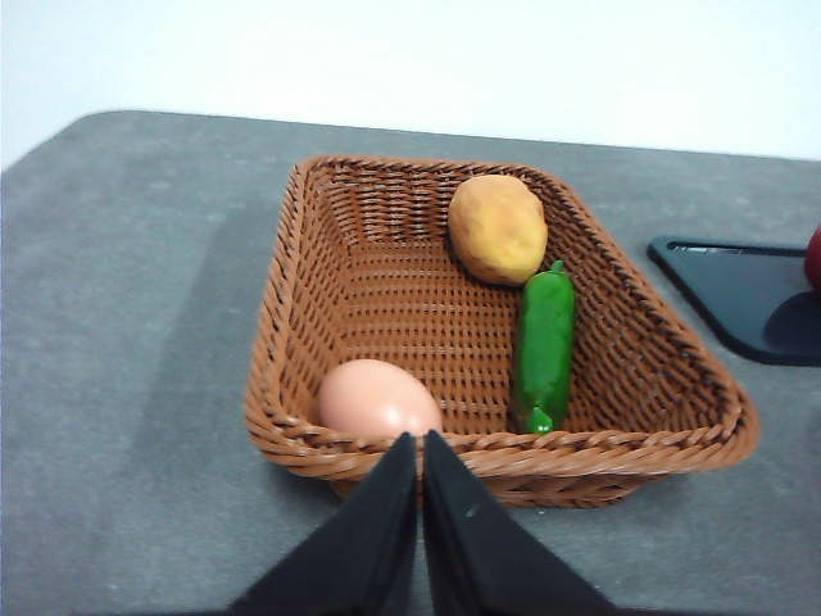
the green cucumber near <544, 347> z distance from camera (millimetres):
296
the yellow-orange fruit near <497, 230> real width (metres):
0.065
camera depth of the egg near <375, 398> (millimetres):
235
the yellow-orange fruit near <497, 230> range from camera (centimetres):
36.4
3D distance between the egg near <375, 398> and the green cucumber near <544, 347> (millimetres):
104
